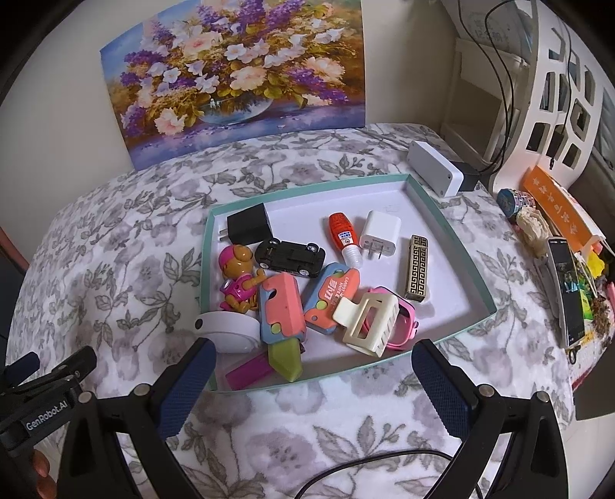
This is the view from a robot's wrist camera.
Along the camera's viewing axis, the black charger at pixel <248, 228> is 10.5 inches out.
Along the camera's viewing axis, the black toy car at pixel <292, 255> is 9.5 inches out.
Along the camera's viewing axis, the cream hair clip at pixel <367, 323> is 7.7 inches out.
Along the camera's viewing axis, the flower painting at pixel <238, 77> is 13.6 inches out.
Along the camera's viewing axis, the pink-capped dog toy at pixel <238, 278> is 9.1 inches out.
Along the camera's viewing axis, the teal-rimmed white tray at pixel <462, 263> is 9.4 inches out.
